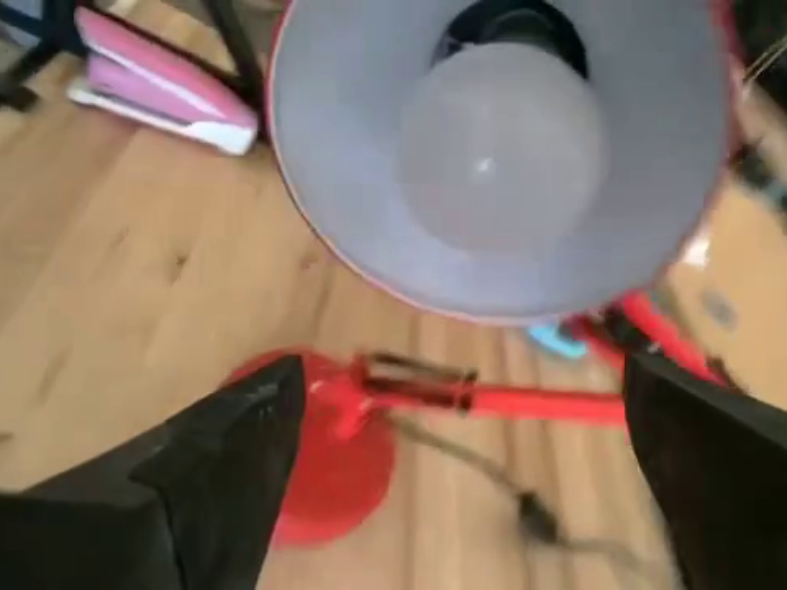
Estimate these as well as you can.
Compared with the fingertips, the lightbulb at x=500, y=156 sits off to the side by 1.2 centimeters to the right.
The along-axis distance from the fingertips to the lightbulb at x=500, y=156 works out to 4.5 centimeters.
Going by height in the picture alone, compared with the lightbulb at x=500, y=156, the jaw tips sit lower.
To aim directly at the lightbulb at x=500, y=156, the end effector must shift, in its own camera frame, up.
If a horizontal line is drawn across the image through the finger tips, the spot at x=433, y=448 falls below it.
